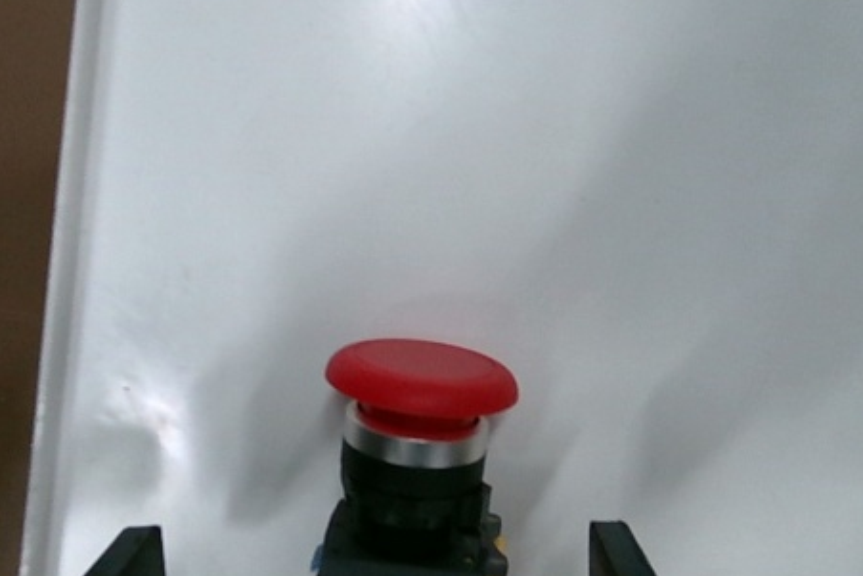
Please estimate the real-world length of the red-capped button, taking its longest visible dimension. I need it in centimetres.
5.4 cm
Camera-to-red-capped button range, in centimetres?
20.2 cm
